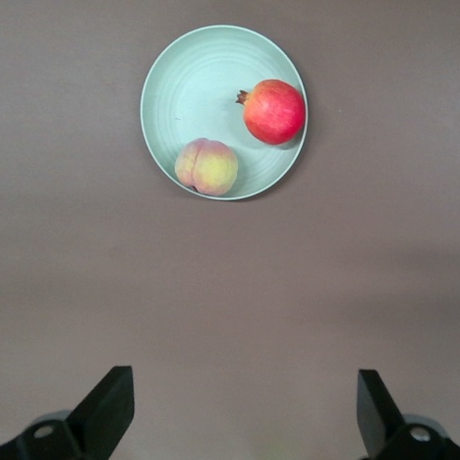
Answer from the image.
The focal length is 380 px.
To reach the green plate at x=196, y=79, which way would the fruit at x=274, y=112 need to slide across the image, right or left?
Answer: left
Is the fruit at x=274, y=112 too wide to fit in a gripper that opens to 20 centimetres?
Answer: no
